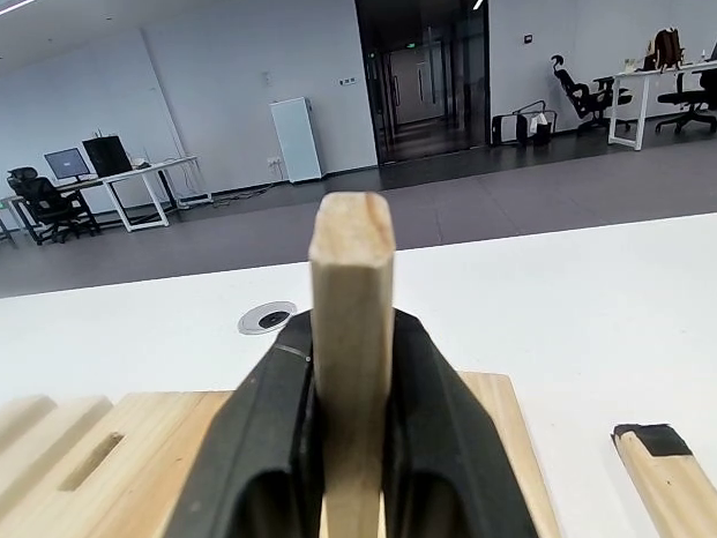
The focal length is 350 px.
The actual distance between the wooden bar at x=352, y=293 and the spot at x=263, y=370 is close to 2.4 centimeters.
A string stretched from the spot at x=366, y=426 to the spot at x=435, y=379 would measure 1.6 centimeters.
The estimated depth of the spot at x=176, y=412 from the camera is 16.8 centimeters.
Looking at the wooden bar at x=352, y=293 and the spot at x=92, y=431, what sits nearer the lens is the wooden bar at x=352, y=293.
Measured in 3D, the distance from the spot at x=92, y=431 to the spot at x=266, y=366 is 16.5 centimeters.
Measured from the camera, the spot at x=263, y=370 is 6.4 centimeters away.
